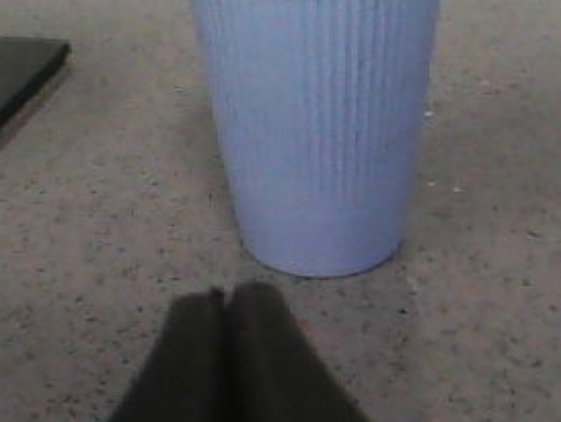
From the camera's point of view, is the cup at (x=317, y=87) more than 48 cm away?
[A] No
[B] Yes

A

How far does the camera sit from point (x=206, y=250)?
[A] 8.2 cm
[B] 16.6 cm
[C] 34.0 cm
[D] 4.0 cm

C

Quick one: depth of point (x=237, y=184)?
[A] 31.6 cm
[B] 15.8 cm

A

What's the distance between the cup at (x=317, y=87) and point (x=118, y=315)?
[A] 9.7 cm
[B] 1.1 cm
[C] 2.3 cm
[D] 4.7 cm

A

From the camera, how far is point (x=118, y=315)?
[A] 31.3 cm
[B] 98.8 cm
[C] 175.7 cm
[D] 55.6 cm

A

